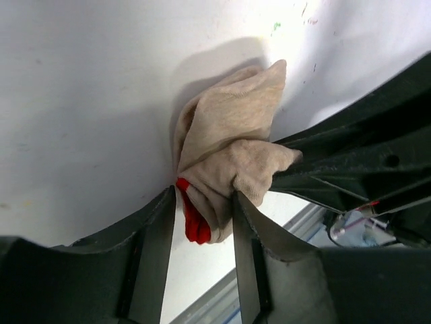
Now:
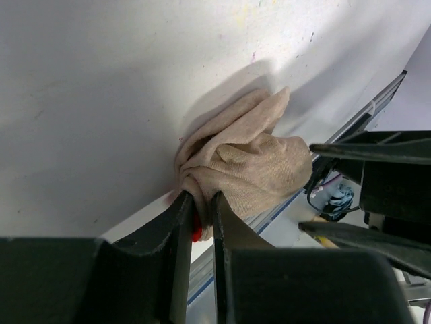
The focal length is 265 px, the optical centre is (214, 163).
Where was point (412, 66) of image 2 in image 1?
hidden
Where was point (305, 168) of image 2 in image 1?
moved
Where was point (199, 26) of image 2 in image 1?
[229, 45]
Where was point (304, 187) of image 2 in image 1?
[324, 223]
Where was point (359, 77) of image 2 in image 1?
hidden
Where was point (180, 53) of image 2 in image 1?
[216, 63]
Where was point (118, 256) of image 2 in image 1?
on the gripper
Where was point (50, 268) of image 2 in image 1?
on the gripper
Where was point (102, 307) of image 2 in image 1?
on the gripper
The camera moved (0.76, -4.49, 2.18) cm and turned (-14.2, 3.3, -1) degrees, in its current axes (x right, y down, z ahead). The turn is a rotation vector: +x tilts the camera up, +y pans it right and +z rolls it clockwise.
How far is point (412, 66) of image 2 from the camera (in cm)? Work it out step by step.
In image 1: hidden, so can't triangulate
Depth ≈ 55.5 cm
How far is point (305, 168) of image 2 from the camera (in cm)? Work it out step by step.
In image 1: it moved, so can't triangulate
Depth ≈ 16.7 cm
